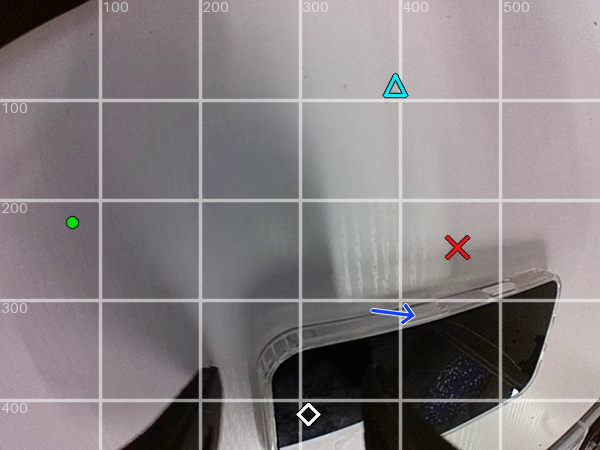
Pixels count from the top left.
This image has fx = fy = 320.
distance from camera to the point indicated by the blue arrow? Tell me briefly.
Close to 106 mm.
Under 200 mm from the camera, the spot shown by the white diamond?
yes
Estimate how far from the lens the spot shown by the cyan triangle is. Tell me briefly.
Close to 93 mm.
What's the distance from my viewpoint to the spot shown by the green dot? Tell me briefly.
Looks like 79 mm.
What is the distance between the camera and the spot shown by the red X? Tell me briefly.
Estimated at 109 mm.
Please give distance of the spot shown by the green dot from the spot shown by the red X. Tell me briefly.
approx 130 mm
